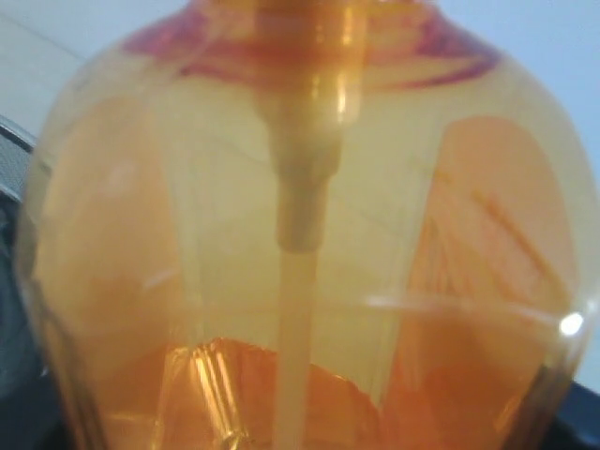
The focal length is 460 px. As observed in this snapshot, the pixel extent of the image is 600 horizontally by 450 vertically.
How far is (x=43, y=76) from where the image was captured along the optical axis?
361 mm

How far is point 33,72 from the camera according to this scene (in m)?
0.359

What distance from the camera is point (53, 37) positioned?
1.295ft

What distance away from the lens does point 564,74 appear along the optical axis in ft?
1.081

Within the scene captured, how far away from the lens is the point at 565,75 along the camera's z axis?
33.0cm

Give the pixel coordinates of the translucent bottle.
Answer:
[301, 233]

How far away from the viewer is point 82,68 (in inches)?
15.00

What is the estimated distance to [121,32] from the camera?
14.95 inches

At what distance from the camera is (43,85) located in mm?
354

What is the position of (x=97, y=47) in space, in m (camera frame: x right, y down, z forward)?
(-0.168, -0.132, 0.390)

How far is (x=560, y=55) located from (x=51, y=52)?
1.288 feet

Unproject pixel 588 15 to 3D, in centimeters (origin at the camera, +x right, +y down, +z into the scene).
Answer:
(19.0, -12.4, 30.5)
